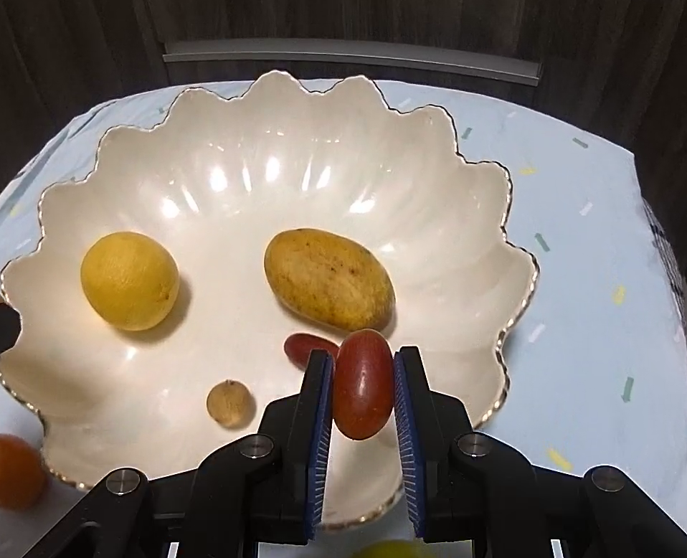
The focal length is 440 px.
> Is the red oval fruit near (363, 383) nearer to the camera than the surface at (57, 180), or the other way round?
the red oval fruit near (363, 383)
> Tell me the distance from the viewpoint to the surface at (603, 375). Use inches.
8.4 in
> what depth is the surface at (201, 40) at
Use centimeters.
58.6 cm
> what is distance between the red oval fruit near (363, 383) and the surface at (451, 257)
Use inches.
5.6 in
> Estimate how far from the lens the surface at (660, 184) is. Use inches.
23.3 in
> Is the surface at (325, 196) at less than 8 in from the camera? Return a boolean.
false
